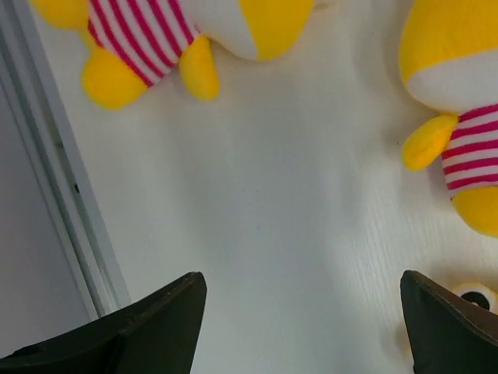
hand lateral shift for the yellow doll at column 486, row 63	11.2cm right
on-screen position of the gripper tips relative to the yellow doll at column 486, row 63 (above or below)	below
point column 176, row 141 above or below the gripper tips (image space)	above
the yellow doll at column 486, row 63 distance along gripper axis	14.7cm
